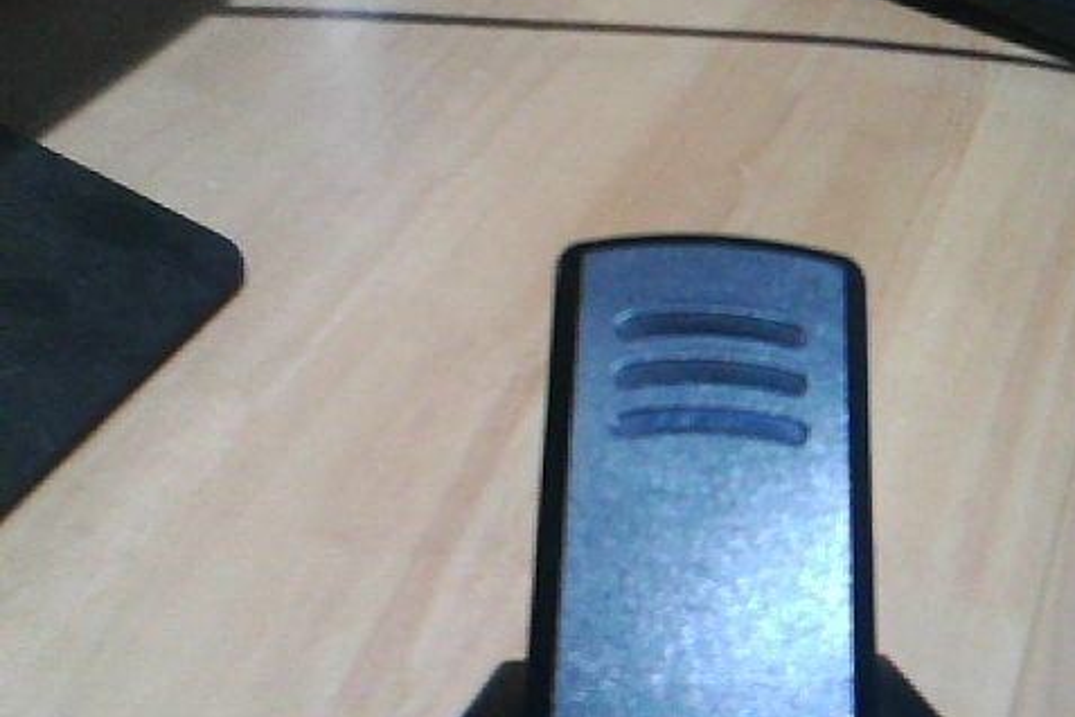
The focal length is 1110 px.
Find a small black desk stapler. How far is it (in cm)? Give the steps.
Location: (697, 639)
Endpoints: (533, 632), (861, 659)
Size in pixels = sqrt((861 - 533)^2 + (659 - 632)^2) = 329 px
Actual size: about 2.9 cm
Distance from the camera = focal length * actual size / size in pixels = 1110 * 2.9 / 329 = 9.8 cm
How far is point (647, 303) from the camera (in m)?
0.116
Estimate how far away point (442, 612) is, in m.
0.309
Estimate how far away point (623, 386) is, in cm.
11.3
